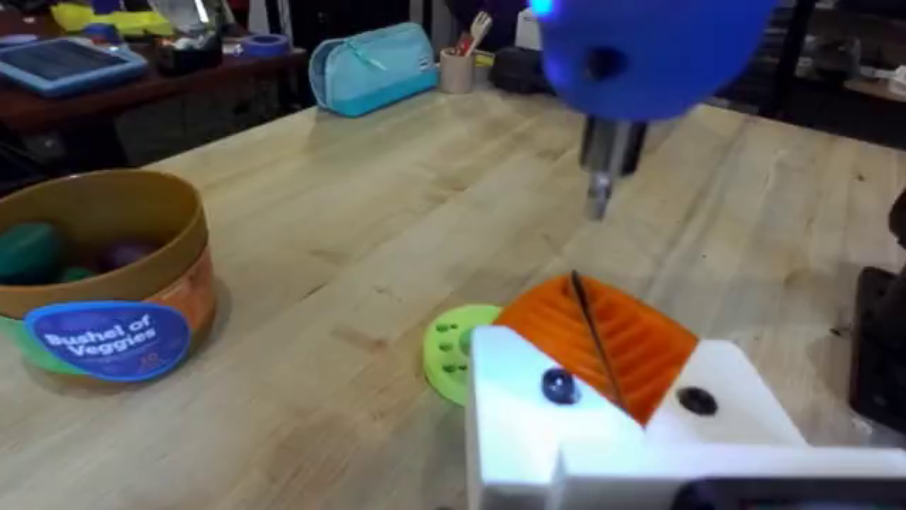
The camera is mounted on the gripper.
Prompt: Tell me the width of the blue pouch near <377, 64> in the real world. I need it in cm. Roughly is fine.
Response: 11 centimetres.

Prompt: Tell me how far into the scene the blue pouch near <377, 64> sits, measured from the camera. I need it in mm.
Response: 770 millimetres.

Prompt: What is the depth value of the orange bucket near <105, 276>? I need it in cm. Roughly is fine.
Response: 29 centimetres.

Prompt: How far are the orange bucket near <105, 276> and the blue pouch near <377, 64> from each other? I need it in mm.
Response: 571 millimetres.

